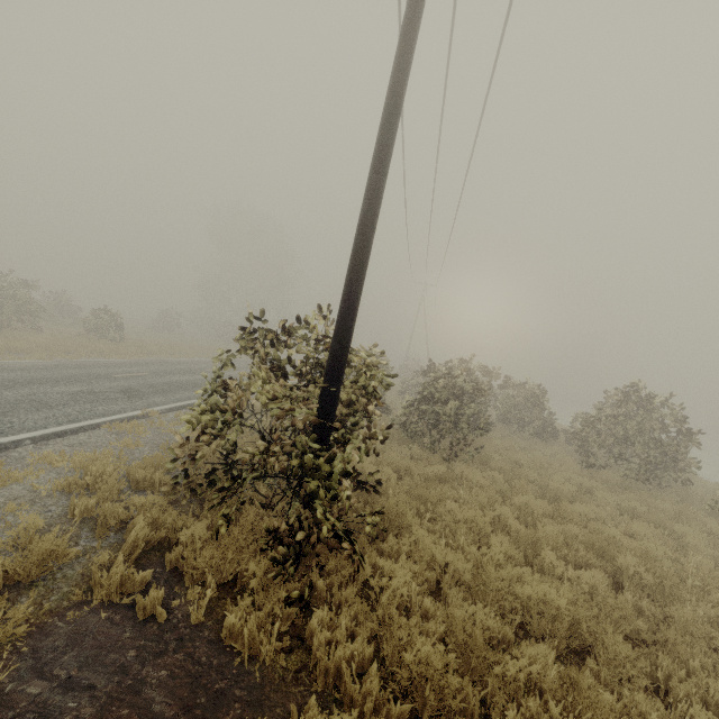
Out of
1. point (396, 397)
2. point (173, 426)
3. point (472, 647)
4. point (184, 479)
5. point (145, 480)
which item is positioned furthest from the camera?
point (396, 397)

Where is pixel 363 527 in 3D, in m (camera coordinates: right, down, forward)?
(0.07, 2.85, 6.10)

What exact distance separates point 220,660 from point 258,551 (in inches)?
52.6

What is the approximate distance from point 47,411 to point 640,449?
1721 centimetres

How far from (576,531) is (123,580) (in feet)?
26.2

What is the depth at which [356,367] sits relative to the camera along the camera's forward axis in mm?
5574

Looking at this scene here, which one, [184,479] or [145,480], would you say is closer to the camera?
[184,479]

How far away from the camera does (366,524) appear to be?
20.6 feet

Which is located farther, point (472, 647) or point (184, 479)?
point (184, 479)

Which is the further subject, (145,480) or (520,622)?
(145,480)

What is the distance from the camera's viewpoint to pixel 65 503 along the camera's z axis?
17.9 feet

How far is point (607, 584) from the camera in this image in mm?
6156

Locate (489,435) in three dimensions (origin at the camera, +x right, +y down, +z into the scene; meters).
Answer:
(6.01, 3.51, 16.66)

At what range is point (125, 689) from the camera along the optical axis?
323 cm

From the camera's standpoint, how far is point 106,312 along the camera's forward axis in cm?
2353

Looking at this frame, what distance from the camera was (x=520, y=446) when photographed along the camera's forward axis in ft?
51.5

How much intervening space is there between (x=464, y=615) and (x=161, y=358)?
889 inches

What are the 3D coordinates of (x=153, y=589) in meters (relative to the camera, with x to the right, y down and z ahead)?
(-2.30, 2.56, 4.01)

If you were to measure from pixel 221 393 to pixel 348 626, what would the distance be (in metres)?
3.55

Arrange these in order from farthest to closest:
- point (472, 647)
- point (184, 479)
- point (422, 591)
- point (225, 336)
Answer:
point (225, 336) → point (184, 479) → point (422, 591) → point (472, 647)

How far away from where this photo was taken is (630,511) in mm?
9414

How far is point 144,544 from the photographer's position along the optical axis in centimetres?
472
